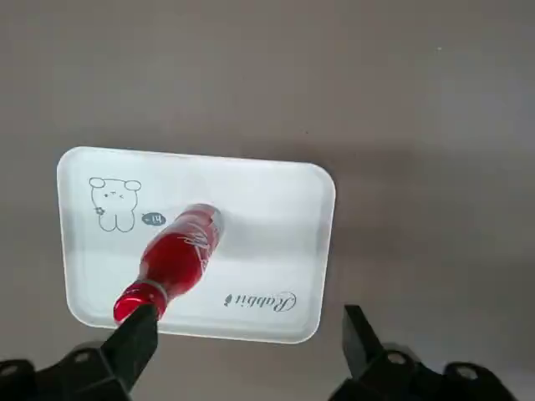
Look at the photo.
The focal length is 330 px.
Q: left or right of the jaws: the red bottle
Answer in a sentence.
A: To reach the red bottle, the hand has to go left.
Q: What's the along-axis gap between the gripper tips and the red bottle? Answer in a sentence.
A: Depth-wise, along the approach, the red bottle lies in front of the fingers by 3.5 inches.
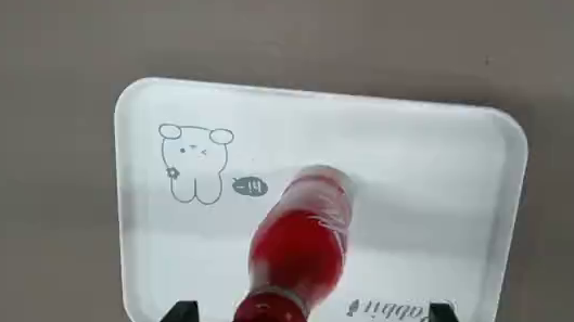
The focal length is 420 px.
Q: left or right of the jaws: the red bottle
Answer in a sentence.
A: To reach the red bottle, the hand has to go left.
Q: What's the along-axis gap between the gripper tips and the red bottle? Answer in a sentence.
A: Depth-wise, along the approach, the red bottle lies in front of the fingers by 1.9 inches.
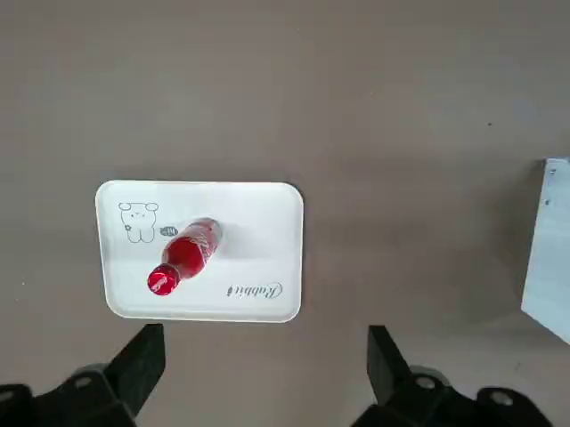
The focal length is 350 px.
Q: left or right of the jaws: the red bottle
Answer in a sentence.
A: To reach the red bottle, the hand has to go left.
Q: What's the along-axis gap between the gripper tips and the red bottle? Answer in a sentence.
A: Depth-wise, along the approach, the red bottle lies in front of the fingers by 9.3 inches.
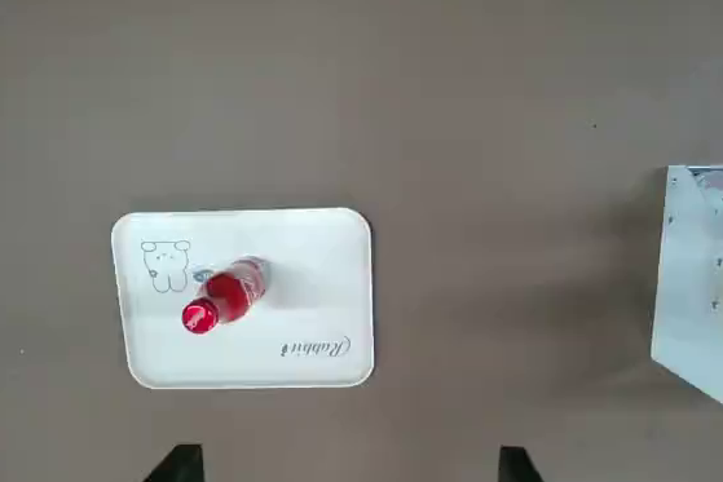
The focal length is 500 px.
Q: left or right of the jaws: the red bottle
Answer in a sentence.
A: To reach the red bottle, the hand has to go left.
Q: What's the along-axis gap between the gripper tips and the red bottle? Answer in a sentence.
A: Depth-wise, along the approach, the red bottle lies in front of the fingers by 12.9 inches.
